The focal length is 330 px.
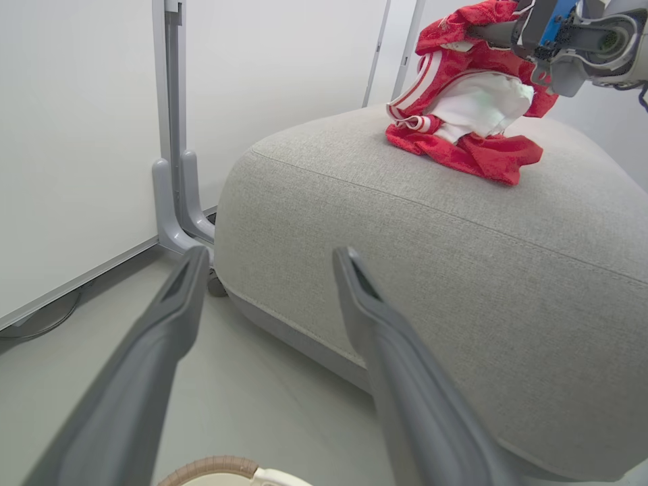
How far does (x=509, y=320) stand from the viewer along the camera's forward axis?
323 millimetres

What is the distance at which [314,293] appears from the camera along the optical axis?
0.418 meters

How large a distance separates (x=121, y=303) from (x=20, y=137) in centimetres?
33.4

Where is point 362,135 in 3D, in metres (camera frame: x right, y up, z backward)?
(0.052, 0.148, -0.457)

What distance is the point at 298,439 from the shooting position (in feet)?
1.487

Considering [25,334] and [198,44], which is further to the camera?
[198,44]

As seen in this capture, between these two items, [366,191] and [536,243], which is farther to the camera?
[366,191]

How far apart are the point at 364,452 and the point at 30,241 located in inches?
21.74

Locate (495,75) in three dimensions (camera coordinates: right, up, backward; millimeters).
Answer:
(195, 192, -394)

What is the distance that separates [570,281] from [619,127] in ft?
4.021

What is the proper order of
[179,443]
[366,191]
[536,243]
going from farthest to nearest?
[179,443]
[366,191]
[536,243]

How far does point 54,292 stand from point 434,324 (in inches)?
21.90

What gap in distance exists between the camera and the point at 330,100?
119.8cm

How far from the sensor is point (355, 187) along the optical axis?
1.217 ft

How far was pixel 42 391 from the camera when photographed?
0.416 meters

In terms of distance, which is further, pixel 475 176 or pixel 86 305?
pixel 86 305

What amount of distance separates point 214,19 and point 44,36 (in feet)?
1.056

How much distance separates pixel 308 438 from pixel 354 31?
49.45 inches

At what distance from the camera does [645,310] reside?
0.945ft

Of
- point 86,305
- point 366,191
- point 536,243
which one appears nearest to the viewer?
point 536,243

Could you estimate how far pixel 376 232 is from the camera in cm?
35.7

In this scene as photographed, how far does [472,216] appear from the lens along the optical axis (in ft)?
1.100

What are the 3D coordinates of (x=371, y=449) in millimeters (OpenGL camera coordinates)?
(64, -283, -465)
